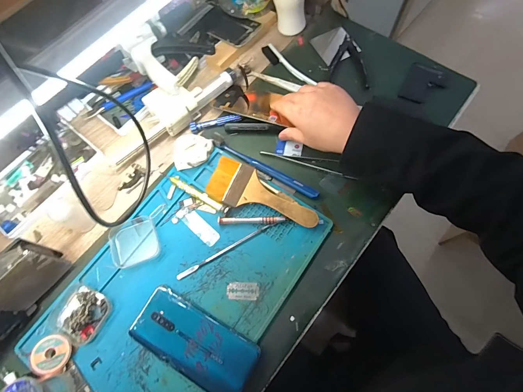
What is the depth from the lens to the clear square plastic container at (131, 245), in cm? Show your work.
Edge pixels: (110, 252), (157, 233)
Real span parallel to the image plane ≈ 7.1 cm
Apparent span = √((157 - 110)² + (252 - 233)²) = 51 px
Focal length ≈ 300 px
Distance from the camera = focal length · real span / apparent span = 300 · 7.1 / 51 = 41.8 cm
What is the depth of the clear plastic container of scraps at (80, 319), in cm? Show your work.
Edge pixels: (102, 293), (72, 341)
Real span parallel to the image plane ≈ 7.4 cm
Apparent span = √((102 - 72)² + (341 - 293)²) = 57 px
Distance from the camera = focal length · real span / apparent span = 300 · 7.4 / 57 = 38.9 cm
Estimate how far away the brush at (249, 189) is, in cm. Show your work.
Edge pixels: (211, 176), (319, 219)
Real span parallel to the image plane ≈ 16.6 cm
Apparent span = √((319 - 211)² + (219 - 176)²) = 116 px
Distance from the camera = focal length · real span / apparent span = 300 · 16.6 / 116 = 42.9 cm
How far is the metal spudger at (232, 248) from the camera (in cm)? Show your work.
Edge pixels: (176, 279), (270, 224)
Real span parallel to the image plane ≈ 15.1 cm
Apparent span = √((270 - 176)² + (279 - 224)²) = 109 px
Distance from the camera = focal length · real span / apparent span = 300 · 15.1 / 109 = 41.6 cm
